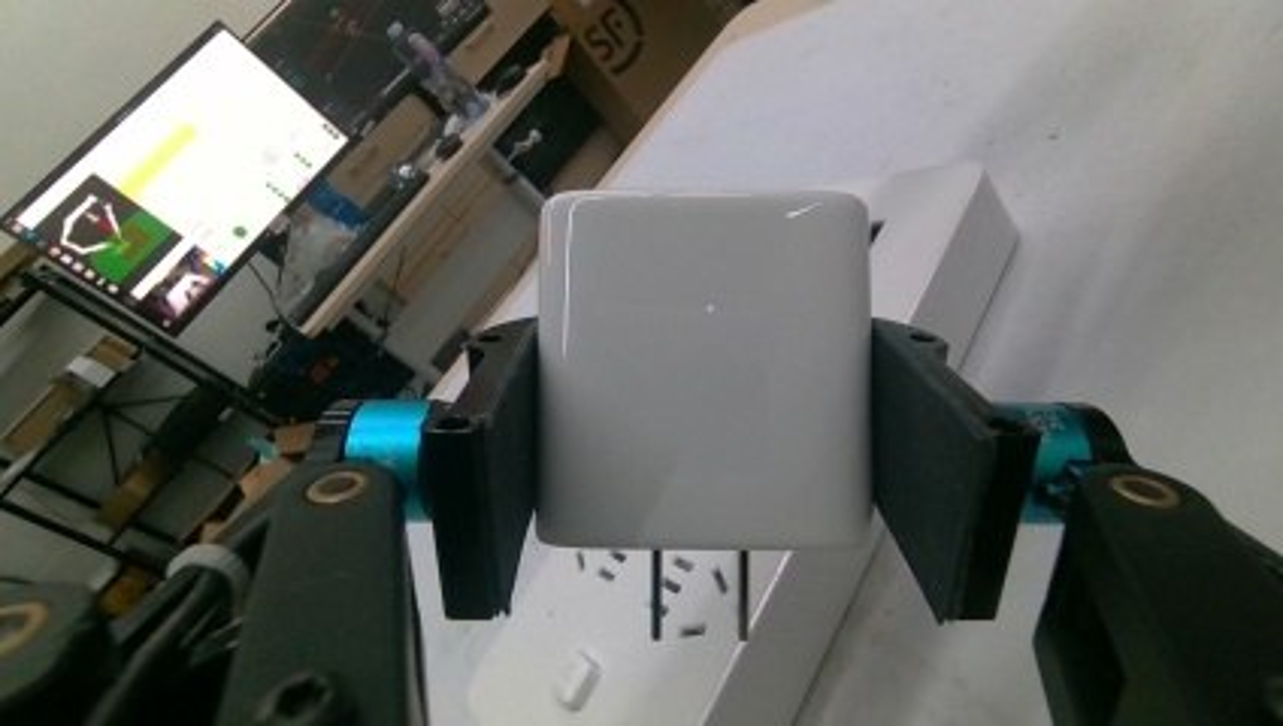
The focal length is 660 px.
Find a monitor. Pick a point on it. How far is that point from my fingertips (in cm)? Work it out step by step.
Where the fingertips would meet: at (702, 399), depth ≈ 11.2 cm
Monitor: at (143, 219), depth ≈ 142.0 cm
Ahead = object depth - fingertip depth = 142.0 - 11.2 = 130.8 cm
Right of the fingertips ≈ -109.4 cm
Down from the fingertips ≈ -31.4 cm
Distance = sqrt(ahead^2 + right^2 + down^2) = sqrt(130.8^2 + (-109.4)^2 + (-31.4)^2) = 173.4 cm
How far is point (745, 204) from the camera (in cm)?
9.4
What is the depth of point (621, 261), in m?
0.096
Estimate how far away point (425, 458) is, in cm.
7.4
